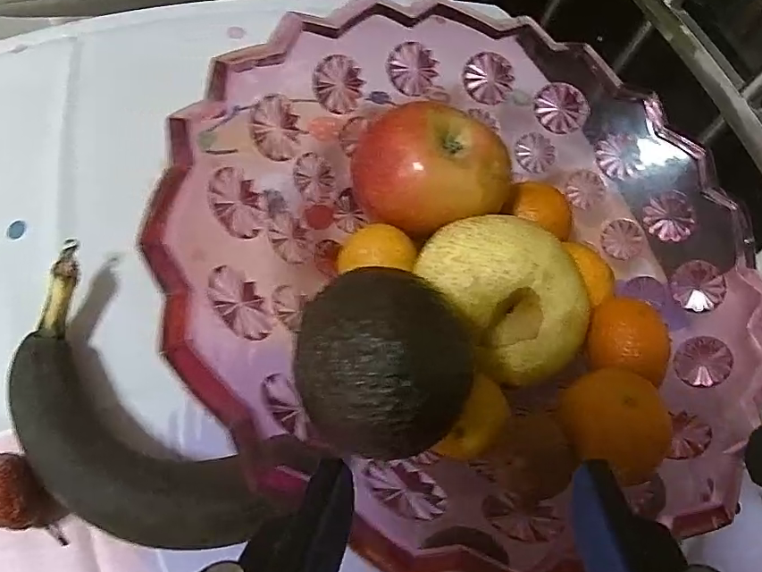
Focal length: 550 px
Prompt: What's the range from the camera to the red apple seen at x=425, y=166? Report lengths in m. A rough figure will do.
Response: 0.21m

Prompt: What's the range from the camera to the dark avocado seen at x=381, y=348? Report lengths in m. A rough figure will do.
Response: 0.15m

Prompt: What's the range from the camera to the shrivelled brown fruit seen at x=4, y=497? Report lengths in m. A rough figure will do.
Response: 0.14m

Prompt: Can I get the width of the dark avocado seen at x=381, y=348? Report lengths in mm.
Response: 52mm

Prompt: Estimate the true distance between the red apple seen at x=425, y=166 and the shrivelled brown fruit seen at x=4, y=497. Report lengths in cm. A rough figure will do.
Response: 21cm

